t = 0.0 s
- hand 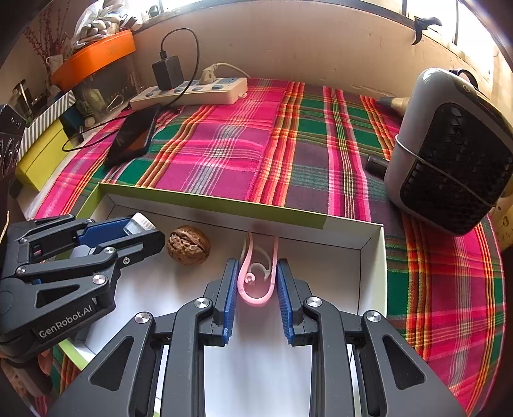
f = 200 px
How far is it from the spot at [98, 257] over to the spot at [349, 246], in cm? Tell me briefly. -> Around 16.1 centimetres, point to point.
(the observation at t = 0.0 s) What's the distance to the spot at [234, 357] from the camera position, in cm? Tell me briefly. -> Close to 9.9 centimetres.
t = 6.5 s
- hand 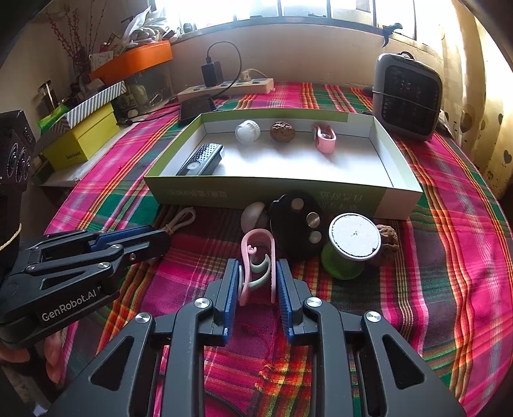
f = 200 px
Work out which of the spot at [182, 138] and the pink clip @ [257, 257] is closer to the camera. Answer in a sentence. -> Pretty sure it's the pink clip @ [257, 257].
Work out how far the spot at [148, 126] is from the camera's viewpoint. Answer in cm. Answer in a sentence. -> It's roughly 35.9 centimetres from the lens.
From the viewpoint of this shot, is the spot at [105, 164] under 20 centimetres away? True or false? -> False.
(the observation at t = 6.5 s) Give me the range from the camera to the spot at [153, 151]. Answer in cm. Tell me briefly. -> Close to 27.0 centimetres.
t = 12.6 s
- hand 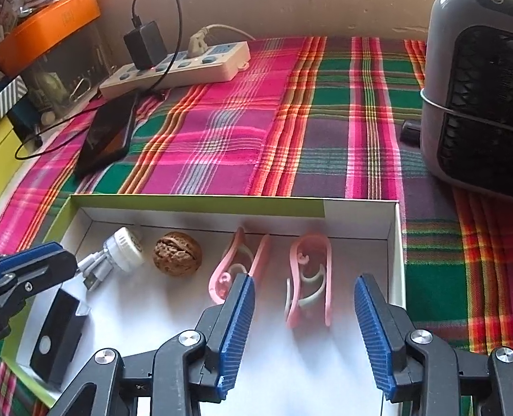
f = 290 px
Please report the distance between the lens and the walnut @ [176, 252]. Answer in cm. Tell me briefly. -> Depth: 16.1 centimetres.
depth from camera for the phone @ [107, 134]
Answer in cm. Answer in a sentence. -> I'd say 31.0 centimetres.
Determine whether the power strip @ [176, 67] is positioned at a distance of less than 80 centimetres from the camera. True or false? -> True.
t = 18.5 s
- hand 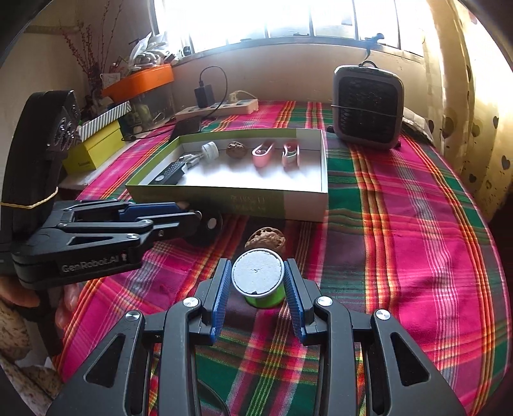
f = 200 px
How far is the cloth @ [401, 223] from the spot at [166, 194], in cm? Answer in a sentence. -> I'd say 25.3 centimetres.
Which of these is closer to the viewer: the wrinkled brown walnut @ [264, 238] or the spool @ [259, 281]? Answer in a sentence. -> The spool is nearer.
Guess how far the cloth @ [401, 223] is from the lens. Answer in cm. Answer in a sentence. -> The cloth @ [401, 223] sits about 16.0 centimetres away.
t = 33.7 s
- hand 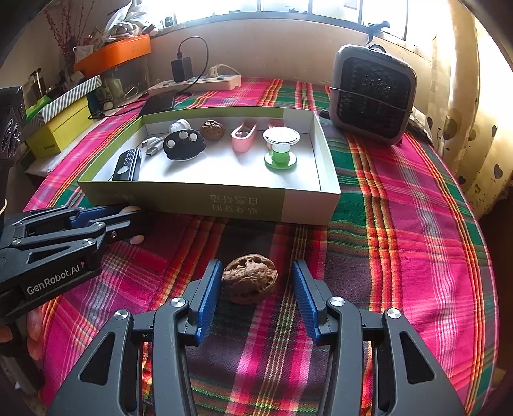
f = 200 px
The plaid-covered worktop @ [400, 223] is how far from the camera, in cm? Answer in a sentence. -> The plaid-covered worktop @ [400, 223] sits about 14.6 centimetres away.
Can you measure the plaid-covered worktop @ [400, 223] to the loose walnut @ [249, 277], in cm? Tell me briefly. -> Around 14.7 centimetres.
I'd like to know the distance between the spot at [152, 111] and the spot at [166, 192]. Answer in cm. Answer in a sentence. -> I'd say 27.9 centimetres.
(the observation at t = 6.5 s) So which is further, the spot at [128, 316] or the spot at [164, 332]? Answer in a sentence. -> That's the spot at [128, 316].
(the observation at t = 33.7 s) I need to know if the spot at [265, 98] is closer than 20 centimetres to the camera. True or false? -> False.
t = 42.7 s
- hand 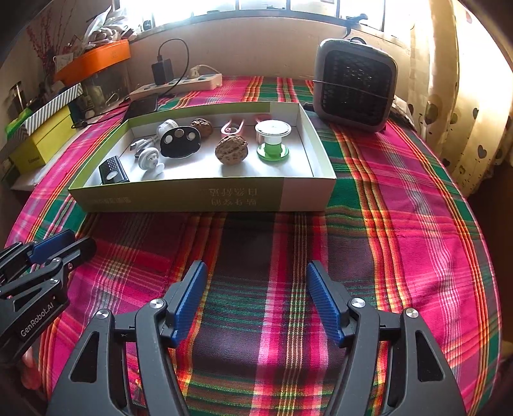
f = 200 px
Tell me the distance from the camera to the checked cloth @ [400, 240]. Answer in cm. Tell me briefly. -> 13.3 centimetres.
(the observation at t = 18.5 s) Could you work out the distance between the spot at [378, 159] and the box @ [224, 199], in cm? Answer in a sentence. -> It's about 23.4 centimetres.
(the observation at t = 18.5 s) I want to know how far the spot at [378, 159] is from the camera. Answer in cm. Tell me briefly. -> Approximately 24.7 centimetres.
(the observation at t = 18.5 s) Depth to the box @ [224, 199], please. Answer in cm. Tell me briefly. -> Roughly 18.7 centimetres.
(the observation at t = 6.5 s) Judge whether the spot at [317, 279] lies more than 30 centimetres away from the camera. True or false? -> False.
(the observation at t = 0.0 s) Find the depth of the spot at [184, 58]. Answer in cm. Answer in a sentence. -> It's roughly 34.9 centimetres from the lens.
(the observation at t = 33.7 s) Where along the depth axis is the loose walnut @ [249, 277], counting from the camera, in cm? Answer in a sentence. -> That's 9.8 centimetres.
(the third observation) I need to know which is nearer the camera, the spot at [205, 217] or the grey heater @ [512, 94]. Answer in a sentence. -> That's the grey heater @ [512, 94].
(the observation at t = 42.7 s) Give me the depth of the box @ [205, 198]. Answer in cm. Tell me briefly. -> 14.0 centimetres or so.
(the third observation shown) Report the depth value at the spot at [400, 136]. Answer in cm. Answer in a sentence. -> It's 20.9 centimetres away.
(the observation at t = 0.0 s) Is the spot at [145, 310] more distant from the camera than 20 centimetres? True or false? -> False.
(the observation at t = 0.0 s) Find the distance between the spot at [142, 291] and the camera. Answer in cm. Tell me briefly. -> Estimated at 12.4 centimetres.
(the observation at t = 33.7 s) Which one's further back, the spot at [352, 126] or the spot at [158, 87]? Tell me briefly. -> The spot at [158, 87], by depth.
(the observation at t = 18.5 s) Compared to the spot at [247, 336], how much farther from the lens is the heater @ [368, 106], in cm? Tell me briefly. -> Estimated 10.8 centimetres.
